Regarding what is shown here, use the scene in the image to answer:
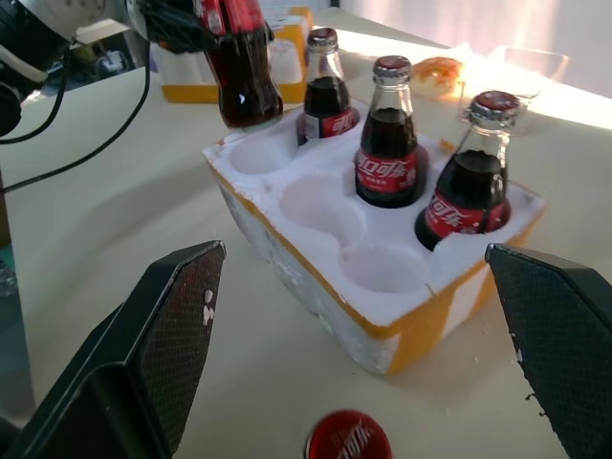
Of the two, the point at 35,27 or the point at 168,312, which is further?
the point at 35,27

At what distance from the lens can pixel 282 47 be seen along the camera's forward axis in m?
0.58

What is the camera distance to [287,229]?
283mm

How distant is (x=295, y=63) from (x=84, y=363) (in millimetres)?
607

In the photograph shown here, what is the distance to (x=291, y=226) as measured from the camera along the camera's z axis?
0.28m

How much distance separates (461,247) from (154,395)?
0.23 m

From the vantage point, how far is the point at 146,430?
0.06m

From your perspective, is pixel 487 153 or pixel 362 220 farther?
pixel 362 220

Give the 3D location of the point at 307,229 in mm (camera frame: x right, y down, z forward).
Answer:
(4, 0, 280)

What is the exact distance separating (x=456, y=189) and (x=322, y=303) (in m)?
0.13

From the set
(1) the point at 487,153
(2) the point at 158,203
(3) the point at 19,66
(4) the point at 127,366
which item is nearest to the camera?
(4) the point at 127,366

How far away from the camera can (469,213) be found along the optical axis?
25.4cm

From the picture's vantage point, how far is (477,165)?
0.24m

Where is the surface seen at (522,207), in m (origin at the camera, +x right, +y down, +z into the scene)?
(0.157, -0.015, 0.266)

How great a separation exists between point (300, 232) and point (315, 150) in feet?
0.34

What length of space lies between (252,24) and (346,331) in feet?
0.81

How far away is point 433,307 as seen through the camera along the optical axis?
0.24 m

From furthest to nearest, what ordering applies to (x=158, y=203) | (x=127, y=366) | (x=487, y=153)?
(x=158, y=203) → (x=487, y=153) → (x=127, y=366)

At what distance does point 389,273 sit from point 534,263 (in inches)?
7.69

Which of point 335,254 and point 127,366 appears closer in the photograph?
point 127,366

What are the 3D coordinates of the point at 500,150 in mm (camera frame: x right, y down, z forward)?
(126, -50, 238)

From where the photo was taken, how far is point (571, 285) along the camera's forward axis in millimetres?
70

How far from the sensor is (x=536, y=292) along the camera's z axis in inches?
3.16
